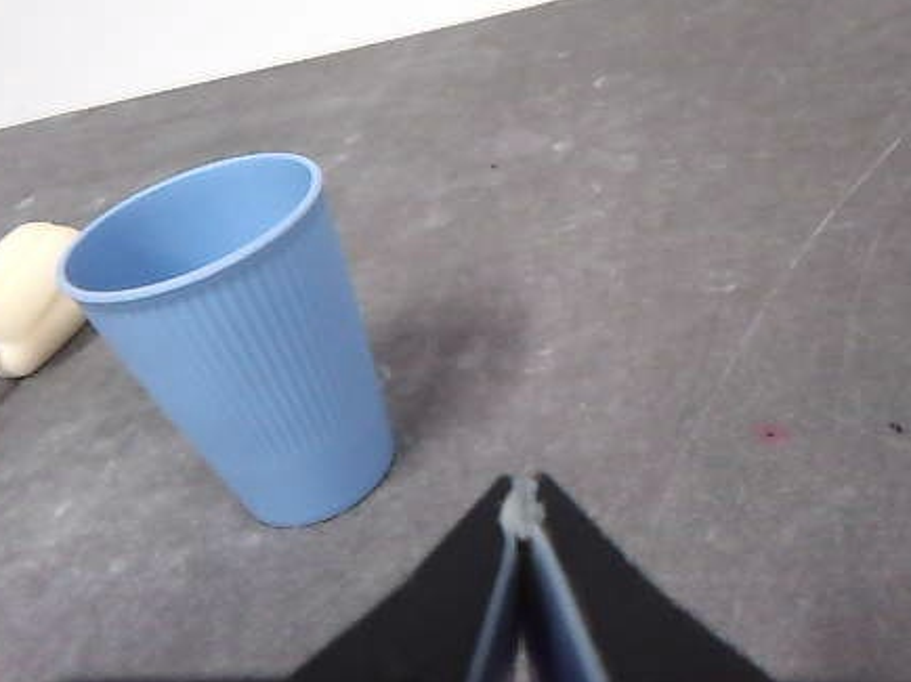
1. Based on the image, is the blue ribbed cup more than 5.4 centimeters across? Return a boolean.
true
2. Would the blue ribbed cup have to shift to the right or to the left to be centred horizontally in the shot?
right
